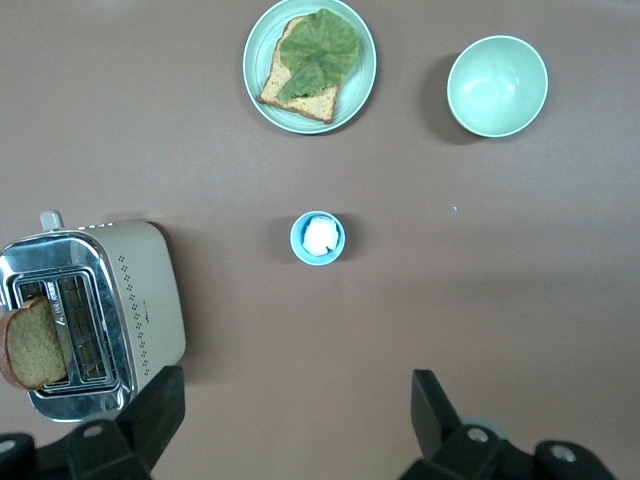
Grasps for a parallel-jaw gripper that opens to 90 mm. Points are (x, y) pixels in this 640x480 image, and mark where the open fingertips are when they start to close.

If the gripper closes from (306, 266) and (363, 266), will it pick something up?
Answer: No

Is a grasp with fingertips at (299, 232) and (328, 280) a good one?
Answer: No

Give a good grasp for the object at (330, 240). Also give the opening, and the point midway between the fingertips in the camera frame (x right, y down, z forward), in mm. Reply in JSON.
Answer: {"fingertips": [[298, 260], [348, 233]], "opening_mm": 89, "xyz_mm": [0, 4, 608]}

